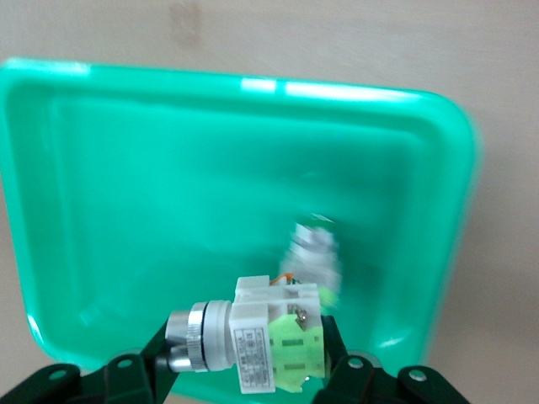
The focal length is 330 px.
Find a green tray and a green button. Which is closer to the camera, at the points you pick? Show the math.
Green tray: at (126, 169), depth ≈ 27.1 cm
Green button: at (274, 346), depth ≈ 13.0 cm
Depths: 13.0 < 27.1
Closer to the camera: green button
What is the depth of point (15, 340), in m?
0.369
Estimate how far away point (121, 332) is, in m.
0.331
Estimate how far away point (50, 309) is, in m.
0.310
